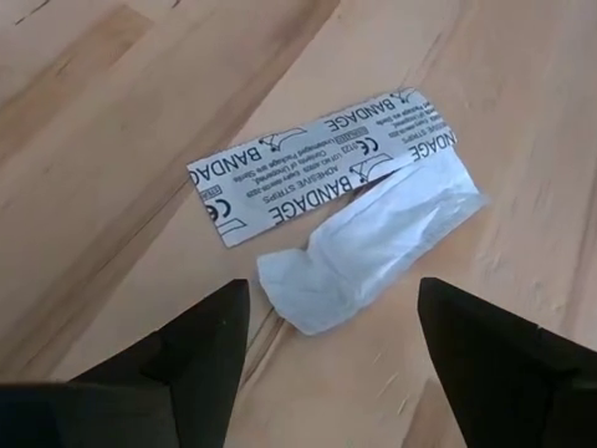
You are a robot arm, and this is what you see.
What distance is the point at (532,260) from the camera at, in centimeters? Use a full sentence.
Measured from the camera, the point at (532,260) is 13.6 cm away.
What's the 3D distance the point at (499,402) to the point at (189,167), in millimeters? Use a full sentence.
The vector from the point at (499,402) to the point at (189,167) has a length of 91 mm.
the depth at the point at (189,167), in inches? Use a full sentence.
Measured from the camera, the point at (189,167) is 4.4 in away.
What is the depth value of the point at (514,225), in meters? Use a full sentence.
The point at (514,225) sits 0.138 m from the camera.
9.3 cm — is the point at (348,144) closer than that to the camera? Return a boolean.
false
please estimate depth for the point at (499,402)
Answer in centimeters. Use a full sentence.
In camera coordinates, the point at (499,402) has a depth of 7.1 cm.
